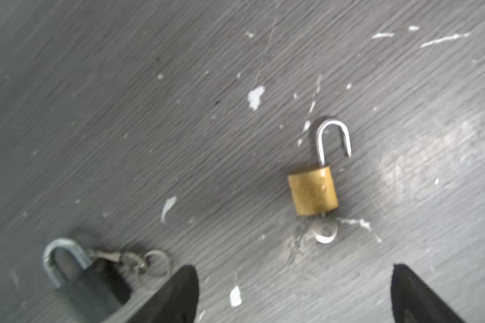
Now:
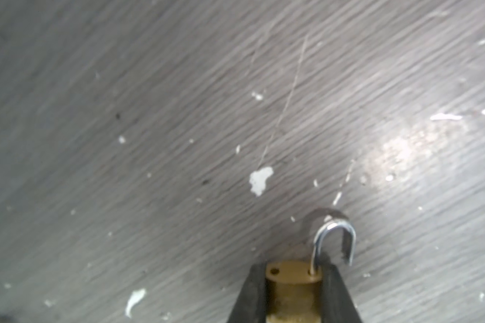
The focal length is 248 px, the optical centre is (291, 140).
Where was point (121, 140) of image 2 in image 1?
[159, 76]
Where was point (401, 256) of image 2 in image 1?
[366, 150]
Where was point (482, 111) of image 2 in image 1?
[408, 28]
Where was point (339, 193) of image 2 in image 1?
[313, 102]
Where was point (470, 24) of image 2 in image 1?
out of view
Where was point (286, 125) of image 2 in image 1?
[271, 53]
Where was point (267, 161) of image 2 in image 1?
[260, 82]
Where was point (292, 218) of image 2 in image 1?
[281, 126]
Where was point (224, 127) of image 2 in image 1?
[229, 59]
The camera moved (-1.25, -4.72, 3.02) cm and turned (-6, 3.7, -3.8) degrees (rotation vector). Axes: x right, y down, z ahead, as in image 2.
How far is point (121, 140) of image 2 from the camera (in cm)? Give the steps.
Match in image 1: (159, 76)
Lens distortion: small
Corrected for the turn = (159, 76) rotated by (6, -3.7, 3.8) degrees = (138, 34)
Parallax in y = 34 - 140 = -106 px
Pixels from centre = 34 - 140 = -106 px
Depth = (focal length * move down - pixels from centre * move ahead) / parallax = (248 * (-4.72) - (-106) * 3.02) / (-106) = (-1170.56 - (-320.12)) / (-106) = -850.44 / (-106) = 8.0 cm
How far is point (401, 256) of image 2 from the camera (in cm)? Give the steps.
Match in image 1: (366, 150)
Lens distortion: small, but non-square pixels can throw off triangulation
Depth ≈ 9.4 cm
